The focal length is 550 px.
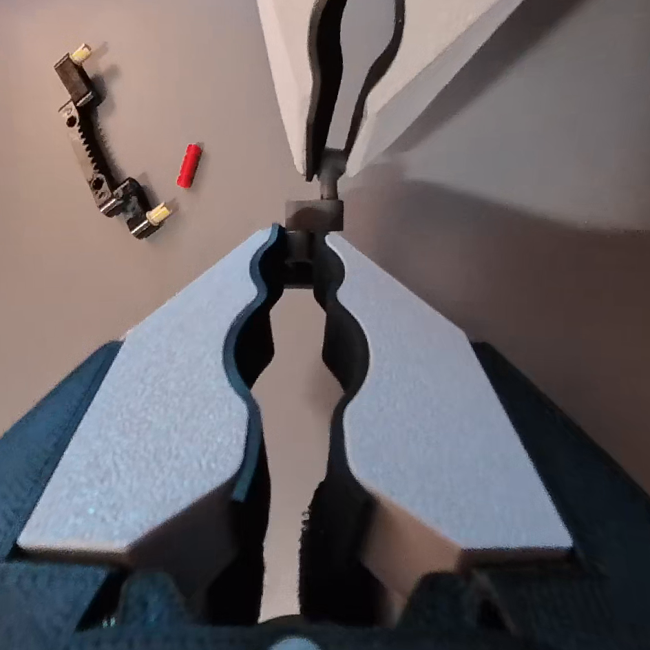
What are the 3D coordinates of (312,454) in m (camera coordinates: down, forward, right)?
(0.038, 0.171, -0.004)

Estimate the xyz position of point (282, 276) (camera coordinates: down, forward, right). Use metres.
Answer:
(-0.013, 0.142, -0.011)

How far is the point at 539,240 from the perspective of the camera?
153mm

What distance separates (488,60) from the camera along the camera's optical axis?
0.532 feet

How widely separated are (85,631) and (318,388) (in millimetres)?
121

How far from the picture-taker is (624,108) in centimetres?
14.8

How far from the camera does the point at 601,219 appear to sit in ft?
0.49

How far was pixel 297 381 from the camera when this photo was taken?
17.5 centimetres

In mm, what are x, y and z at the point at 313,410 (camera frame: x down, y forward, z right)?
(25, 172, -4)

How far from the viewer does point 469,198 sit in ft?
0.53

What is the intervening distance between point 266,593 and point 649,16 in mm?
196

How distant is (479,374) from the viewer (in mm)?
89

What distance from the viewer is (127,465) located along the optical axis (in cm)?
7.3

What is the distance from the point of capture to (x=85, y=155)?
206 millimetres
